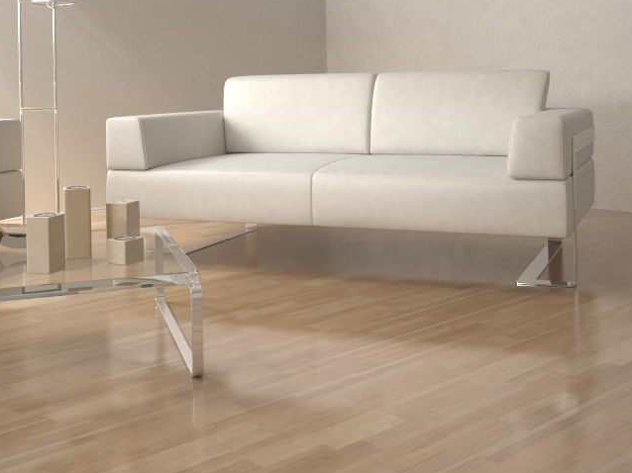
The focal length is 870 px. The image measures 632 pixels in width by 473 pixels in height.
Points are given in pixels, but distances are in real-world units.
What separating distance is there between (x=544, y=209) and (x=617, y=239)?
1122mm

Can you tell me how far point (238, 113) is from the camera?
3.87m

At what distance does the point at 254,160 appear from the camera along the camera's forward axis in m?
3.39

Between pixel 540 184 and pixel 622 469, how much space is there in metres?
1.31

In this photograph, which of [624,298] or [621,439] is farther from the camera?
[624,298]

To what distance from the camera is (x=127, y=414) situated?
76.8 inches

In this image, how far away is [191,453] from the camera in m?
1.74

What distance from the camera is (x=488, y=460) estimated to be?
1.67m

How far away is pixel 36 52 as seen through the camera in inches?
183

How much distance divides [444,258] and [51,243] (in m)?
1.74

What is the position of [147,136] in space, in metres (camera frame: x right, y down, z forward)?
(-0.65, -0.39, 3.37)

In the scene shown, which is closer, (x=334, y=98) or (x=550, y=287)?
(x=550, y=287)

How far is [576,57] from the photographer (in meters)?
4.58

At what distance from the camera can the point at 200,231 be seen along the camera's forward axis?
423cm

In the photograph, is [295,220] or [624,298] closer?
[624,298]

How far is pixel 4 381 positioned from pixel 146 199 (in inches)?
51.0

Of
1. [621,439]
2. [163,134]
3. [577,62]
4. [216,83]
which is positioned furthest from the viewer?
[216,83]

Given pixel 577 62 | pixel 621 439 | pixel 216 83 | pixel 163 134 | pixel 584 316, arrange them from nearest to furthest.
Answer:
pixel 621 439 < pixel 584 316 < pixel 163 134 < pixel 577 62 < pixel 216 83

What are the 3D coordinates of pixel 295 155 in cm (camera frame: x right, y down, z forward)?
(-8, -33, 356)

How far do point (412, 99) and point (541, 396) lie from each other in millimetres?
1823

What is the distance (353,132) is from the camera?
12.0ft

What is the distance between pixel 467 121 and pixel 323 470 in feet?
6.85

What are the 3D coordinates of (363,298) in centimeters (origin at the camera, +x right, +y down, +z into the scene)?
(15, 19, 287)
